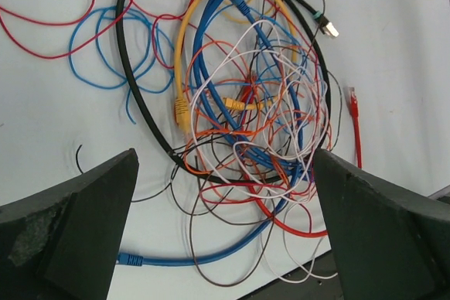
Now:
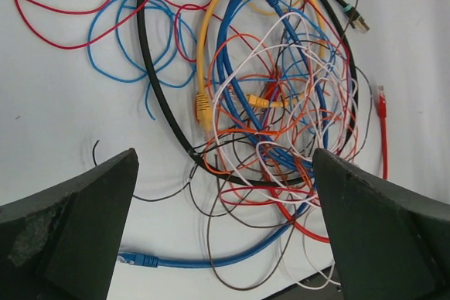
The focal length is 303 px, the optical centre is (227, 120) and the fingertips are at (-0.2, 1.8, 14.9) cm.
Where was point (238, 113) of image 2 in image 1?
[216, 116]
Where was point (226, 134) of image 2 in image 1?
[205, 136]
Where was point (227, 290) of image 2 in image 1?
[211, 287]
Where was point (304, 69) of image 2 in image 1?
[277, 73]
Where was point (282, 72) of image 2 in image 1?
[257, 76]
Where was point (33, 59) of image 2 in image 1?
[16, 69]
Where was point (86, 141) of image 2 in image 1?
[69, 146]
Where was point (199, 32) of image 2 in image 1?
[176, 41]
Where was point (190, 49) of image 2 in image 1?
[168, 56]
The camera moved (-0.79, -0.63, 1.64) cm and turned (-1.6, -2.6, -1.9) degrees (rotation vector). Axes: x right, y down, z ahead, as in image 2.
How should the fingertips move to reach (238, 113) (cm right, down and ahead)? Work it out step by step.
Match in image 1: (216, 116)
Lens distortion: small
With the camera's turn undone = (216, 116) rotated by (1.6, 2.6, 1.9) degrees = (230, 107)
Disparity in x = 230 - 238 = -8 px, too small to triangulate
Depth by eye ≈ 29.9 cm
Right of the camera = (x - centre x) · depth / focal length = (238 - 227) · 29.9 / 303 = 1.1 cm
Down from the camera = (y - centre y) · depth / focal length = (113 - 120) · 29.9 / 303 = -0.7 cm
Offset = (right, down, depth) - fingertips = (1.1, -0.7, 29.9) - (-0.2, 1.8, 14.9) = (1.3, -2.5, 15.0) cm
Between the fingers? no
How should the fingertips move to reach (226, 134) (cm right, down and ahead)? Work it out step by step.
Match in image 1: (205, 136)
Lens distortion: small
With the camera's turn undone = (205, 136) rotated by (1.6, 2.6, 1.9) degrees = (218, 127)
Disparity in x = 218 - 226 = -8 px, too small to triangulate
Depth by eye ≈ 29.1 cm
Right of the camera = (x - centre x) · depth / focal length = (226 - 227) · 29.1 / 303 = -0.1 cm
Down from the camera = (y - centre y) · depth / focal length = (134 - 120) · 29.1 / 303 = 1.3 cm
Offset = (right, down, depth) - fingertips = (-0.1, 1.3, 29.1) - (-0.2, 1.8, 14.9) = (0.1, -0.5, 14.2) cm
Between the fingers? no
